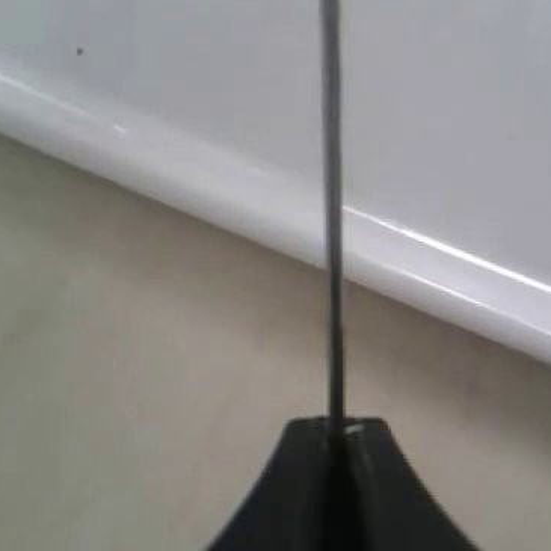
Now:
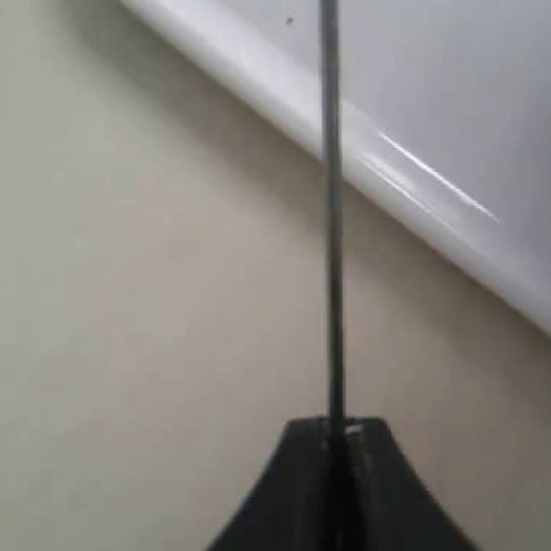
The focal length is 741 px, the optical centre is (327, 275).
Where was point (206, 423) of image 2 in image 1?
[101, 487]
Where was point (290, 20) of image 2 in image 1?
[80, 53]
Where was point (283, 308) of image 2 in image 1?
[148, 352]
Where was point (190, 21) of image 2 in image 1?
out of view
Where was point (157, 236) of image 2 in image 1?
[6, 314]
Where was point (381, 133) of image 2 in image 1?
[200, 144]
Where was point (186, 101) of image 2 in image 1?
out of view
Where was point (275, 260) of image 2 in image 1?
[128, 305]
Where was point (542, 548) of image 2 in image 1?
[466, 523]
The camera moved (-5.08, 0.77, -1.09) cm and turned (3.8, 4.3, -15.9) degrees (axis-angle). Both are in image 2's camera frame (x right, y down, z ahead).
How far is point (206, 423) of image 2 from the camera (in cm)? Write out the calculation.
In image 1: (101, 487)
Lens distortion: small
Corrected for the turn = (101, 487) rotated by (-3.8, -4.3, 15.9) degrees = (-25, 466)
Parallax in x = -25 - 206 = -231 px
Pixels from centre = -25 - 327 = -352 px
Depth = (focal length * move right - pixels from centre * move ahead) / parallax = (741 * (-5.08) - (-352) * (-1.09)) / (-231) = (-3764.28 - 383.68) / (-231) = -4147.96 / (-231) = 18.0 cm
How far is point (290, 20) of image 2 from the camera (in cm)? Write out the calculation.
In image 1: (80, 53)
Lens distortion: small
Corrected for the turn = (80, 53) rotated by (-3.8, -4.3, 15.9) degrees = (88, 34)
Parallax in x = 88 - 290 = -202 px
Pixels from centre = 88 - 327 = -239 px
Depth = (focal length * move right - pixels from centre * move ahead) / parallax = (741 * (-5.08) - (-239) * (-1.09)) / (-202) = (-3764.28 - 260.51) / (-202) = -4024.79 / (-202) = 19.9 cm
